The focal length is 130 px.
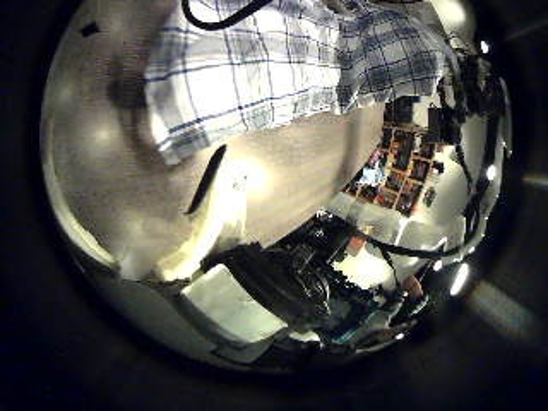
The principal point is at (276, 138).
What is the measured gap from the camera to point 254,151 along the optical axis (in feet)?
0.487

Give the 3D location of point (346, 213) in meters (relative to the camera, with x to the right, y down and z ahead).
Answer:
(0.255, 0.270, 0.390)

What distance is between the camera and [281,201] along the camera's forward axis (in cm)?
19.6

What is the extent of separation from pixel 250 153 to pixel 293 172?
0.282ft

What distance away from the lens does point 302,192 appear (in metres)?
0.229

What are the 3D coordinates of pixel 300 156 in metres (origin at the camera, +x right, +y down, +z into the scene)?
(0.039, 0.029, 0.202)

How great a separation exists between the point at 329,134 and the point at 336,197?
1.119 ft

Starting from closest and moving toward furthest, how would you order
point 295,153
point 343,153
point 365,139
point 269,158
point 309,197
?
point 269,158 < point 295,153 < point 309,197 < point 343,153 < point 365,139

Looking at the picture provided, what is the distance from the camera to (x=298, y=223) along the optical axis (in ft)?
0.818

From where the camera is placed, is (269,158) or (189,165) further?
(269,158)

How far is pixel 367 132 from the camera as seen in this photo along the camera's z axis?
17.29 inches

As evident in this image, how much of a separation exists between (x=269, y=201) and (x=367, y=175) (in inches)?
66.37

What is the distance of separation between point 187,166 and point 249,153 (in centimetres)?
6.6

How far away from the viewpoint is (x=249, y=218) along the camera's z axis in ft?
0.531

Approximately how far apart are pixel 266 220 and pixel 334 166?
0.202m

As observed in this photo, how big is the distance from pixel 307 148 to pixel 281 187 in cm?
7.5

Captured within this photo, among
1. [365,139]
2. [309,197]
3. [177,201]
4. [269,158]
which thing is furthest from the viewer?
[365,139]

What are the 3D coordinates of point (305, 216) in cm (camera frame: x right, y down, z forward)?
(6.7, 17.6, 26.1)

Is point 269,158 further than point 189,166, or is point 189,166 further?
point 269,158

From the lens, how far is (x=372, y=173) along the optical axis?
4.371 ft

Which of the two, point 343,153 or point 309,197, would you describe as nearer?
point 309,197

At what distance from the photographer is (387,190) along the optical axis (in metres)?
1.727

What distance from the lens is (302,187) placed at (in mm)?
224
